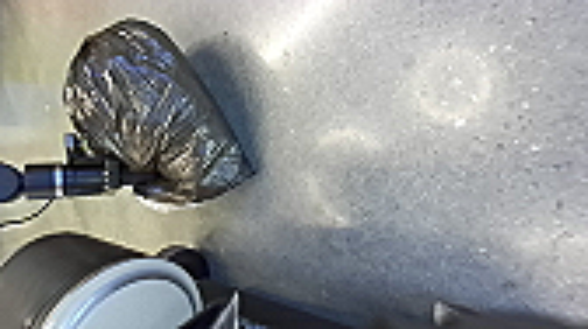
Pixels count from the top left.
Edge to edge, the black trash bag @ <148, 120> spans 20cm.
